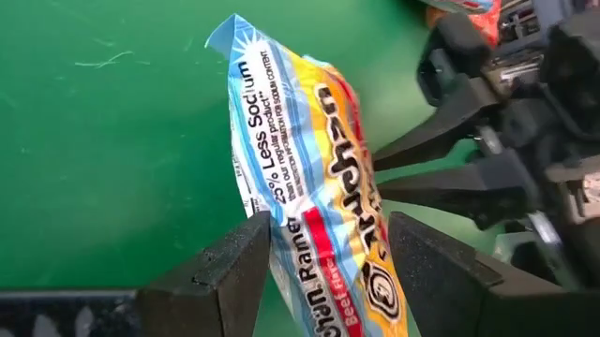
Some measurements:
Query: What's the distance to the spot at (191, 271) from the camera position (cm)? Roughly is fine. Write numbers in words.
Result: six centimetres
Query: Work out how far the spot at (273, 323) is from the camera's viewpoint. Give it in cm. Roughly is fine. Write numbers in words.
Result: fourteen centimetres
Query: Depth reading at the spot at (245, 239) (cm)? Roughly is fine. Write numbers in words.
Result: eight centimetres
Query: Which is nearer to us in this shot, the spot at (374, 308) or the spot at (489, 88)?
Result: the spot at (374, 308)
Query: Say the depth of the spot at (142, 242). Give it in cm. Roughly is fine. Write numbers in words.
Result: eleven centimetres
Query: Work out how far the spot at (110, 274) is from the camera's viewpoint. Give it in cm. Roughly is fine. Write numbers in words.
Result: ten centimetres
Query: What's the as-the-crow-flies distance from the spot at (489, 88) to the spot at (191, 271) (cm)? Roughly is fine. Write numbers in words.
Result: twenty centimetres
